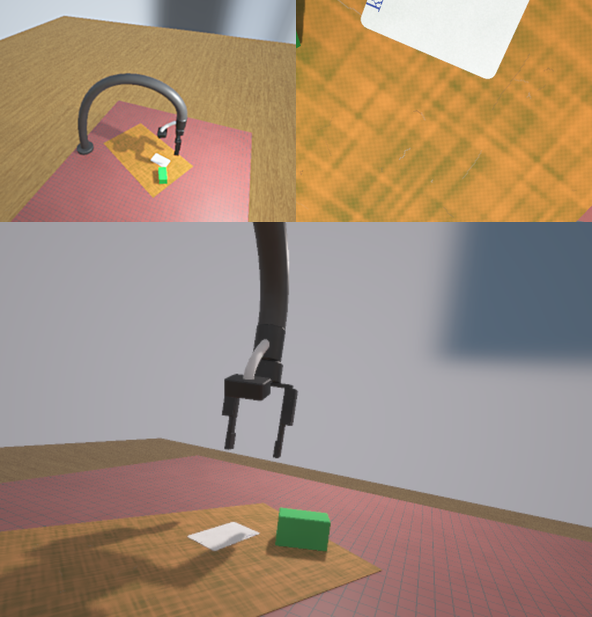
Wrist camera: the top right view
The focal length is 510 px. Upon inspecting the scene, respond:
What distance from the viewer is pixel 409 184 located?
0.686ft

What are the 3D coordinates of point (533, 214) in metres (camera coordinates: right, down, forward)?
(0.037, 0.043, 0.212)

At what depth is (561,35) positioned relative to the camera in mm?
191

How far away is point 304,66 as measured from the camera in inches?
7.75

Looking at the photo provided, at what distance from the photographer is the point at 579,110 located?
19.9 cm

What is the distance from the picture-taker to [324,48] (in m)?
0.195

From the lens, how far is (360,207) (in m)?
0.213

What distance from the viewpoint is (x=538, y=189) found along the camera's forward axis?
208 mm

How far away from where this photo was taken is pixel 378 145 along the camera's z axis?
205mm

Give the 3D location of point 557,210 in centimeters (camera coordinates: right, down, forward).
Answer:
(4.7, 4.1, 21.1)

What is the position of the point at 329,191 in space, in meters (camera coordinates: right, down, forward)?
(-0.047, 0.033, 0.211)

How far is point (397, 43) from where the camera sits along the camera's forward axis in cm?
19.4
